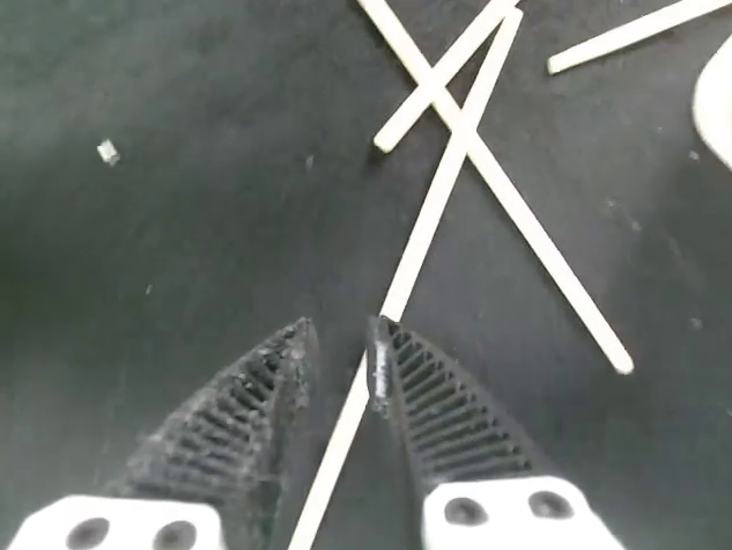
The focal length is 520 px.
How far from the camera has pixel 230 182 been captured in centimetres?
14.3

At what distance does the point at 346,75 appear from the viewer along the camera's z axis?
0.471 ft

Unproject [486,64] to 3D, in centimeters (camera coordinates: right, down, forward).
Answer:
(3.4, -5.9, 14.8)

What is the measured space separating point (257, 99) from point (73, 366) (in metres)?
0.09

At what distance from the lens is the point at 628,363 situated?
16.3 cm

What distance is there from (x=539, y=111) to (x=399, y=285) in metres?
0.06

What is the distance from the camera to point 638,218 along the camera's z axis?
15.9 centimetres

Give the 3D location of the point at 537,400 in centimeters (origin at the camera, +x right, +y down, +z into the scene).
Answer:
(5.2, 3.8, 16.3)

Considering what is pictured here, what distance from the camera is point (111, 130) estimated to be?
0.453ft

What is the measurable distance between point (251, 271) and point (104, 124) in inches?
2.13

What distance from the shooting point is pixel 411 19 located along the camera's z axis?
0.14m

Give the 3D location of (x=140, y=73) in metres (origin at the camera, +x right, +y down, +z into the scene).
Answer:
(-0.059, -0.053, 0.137)

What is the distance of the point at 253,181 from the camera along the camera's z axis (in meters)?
0.14

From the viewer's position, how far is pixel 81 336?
144mm

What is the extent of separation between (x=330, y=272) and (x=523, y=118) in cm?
7.1

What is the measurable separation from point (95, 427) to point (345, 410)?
7.0cm

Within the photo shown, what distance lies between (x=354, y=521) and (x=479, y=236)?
94 millimetres

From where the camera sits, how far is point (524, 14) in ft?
0.49
